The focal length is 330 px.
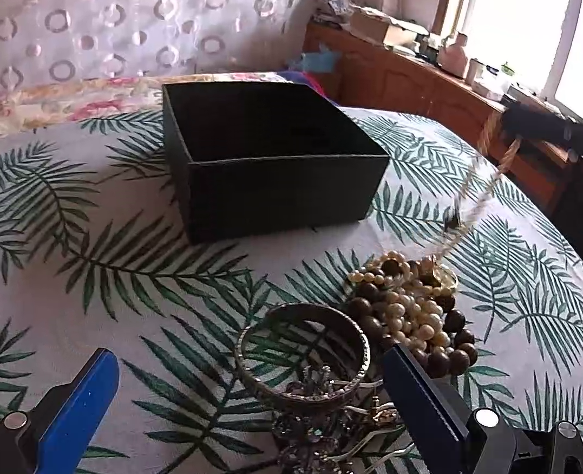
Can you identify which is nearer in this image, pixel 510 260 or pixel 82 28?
pixel 510 260

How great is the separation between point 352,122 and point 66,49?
2.004 metres

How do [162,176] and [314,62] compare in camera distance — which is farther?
[314,62]

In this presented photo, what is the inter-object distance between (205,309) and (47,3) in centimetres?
206.9

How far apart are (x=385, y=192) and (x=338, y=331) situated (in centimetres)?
15.5

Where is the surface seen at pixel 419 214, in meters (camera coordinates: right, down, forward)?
(0.109, -0.020, 0.269)

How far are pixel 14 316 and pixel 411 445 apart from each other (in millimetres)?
212

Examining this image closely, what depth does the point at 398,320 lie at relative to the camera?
161 mm

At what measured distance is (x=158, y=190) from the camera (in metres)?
0.222

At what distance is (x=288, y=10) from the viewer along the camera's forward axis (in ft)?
6.068

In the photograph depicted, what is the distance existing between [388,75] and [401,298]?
1713 mm

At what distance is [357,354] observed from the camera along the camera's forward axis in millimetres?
160

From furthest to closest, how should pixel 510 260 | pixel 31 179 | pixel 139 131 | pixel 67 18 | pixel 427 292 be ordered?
pixel 67 18 → pixel 139 131 → pixel 510 260 → pixel 31 179 → pixel 427 292

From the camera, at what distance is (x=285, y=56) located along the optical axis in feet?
6.792

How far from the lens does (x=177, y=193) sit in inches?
8.21

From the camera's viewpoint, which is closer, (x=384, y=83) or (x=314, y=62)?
(x=384, y=83)

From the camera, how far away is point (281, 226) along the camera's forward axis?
8.21 inches

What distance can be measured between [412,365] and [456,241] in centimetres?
18.2

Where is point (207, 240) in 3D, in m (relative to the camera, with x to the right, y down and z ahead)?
(-0.050, 0.002, 0.193)

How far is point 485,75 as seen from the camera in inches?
52.15

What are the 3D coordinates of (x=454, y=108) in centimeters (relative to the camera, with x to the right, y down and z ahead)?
(74.1, -57.7, 128.9)

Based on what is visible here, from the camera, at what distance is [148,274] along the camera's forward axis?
0.553 feet

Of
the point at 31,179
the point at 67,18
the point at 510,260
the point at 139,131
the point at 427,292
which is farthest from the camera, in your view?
the point at 67,18
